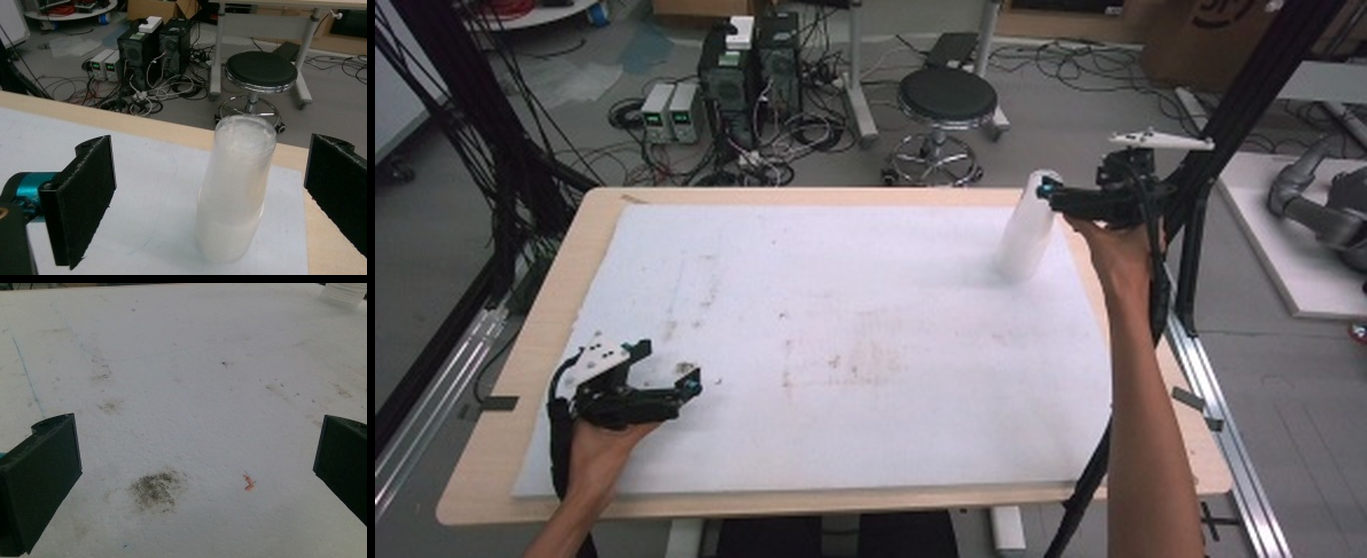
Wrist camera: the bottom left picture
**Question:** Could you tell me how far apart the small orange scrap at <248, 481> and point <86, 386> really are? No need to be exact.
**Answer:** I'd say 14cm.

**Question:** Now determine: point <46, 426> or the small orange scrap at <248, 481>, which is farther from the camera?
**Answer:** the small orange scrap at <248, 481>

**Question:** From the camera's viewpoint, is point <264, 508> closer in than point <37, 315>? Answer yes or no.
**Answer:** Yes.

**Question:** Is distance camera to point <91, 360> smaller than 40cm? Answer yes or no.
**Answer:** Yes.

